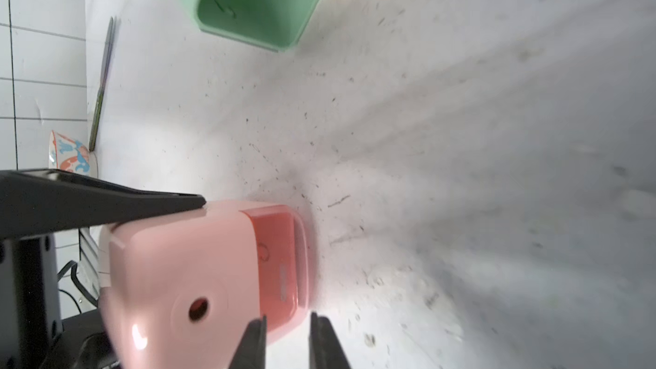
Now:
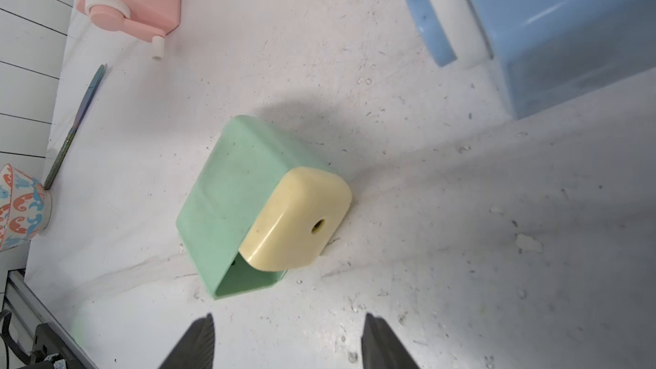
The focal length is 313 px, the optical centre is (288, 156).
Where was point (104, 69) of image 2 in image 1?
[114, 21]
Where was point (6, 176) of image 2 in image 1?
[54, 142]
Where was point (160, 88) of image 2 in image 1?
[160, 32]
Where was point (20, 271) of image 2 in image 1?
hidden
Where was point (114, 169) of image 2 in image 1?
[134, 127]
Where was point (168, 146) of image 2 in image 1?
[173, 98]
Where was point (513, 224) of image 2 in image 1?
[615, 174]
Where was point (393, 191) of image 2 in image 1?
[416, 131]
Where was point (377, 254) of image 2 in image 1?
[396, 217]
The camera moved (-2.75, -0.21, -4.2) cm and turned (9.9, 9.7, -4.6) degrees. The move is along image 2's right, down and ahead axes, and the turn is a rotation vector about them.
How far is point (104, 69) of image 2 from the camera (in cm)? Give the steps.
In image 1: (114, 21)
Lens distortion: small, but non-square pixels can throw off triangulation
Depth ≈ 41.5 cm
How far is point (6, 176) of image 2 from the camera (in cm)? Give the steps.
In image 1: (54, 142)
Lens distortion: small
Without the rotation = (54, 142) rotated by (-9.9, -9.7, 4.6) degrees = (-42, 174)
Parallax in x = -42 - 6 = -48 px
Pixels from centre = -42 - 288 = -330 px
Depth = (focal length · move right - pixels from centre · move ahead) / parallax = (313 · (-2.75) - (-330) · (-4.2)) / (-48) = (-860.75 - 1386) / (-48) = -2246.75 / (-48) = 46.8 cm
